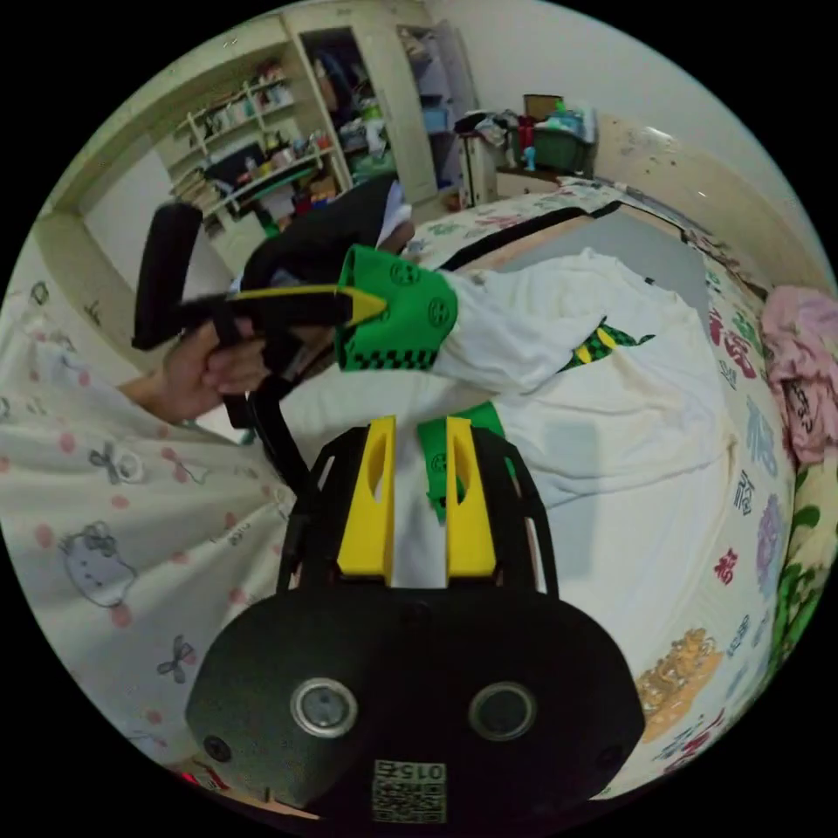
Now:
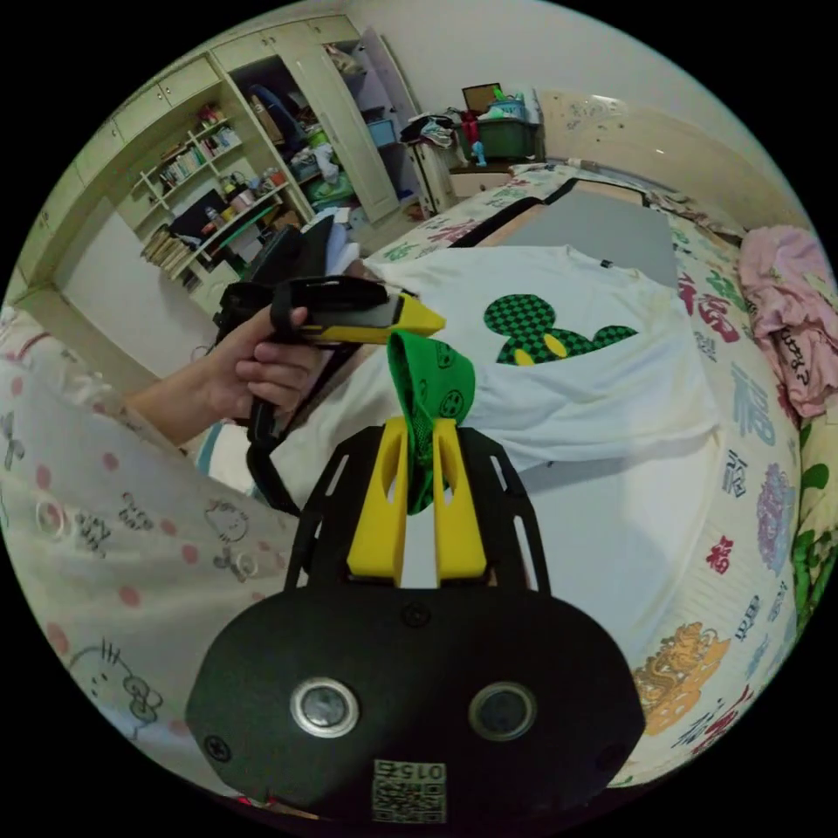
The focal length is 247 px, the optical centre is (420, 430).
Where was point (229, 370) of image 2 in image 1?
moved
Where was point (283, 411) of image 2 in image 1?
moved
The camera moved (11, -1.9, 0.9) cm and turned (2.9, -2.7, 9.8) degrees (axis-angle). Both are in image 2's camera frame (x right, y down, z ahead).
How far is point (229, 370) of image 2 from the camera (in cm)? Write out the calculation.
Same point in image 1: it moved, so can't triangulate
Depth ≈ 15.8 cm
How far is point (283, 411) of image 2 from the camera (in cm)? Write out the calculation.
Same point in image 1: it moved, so can't triangulate
Depth ≈ 18.2 cm
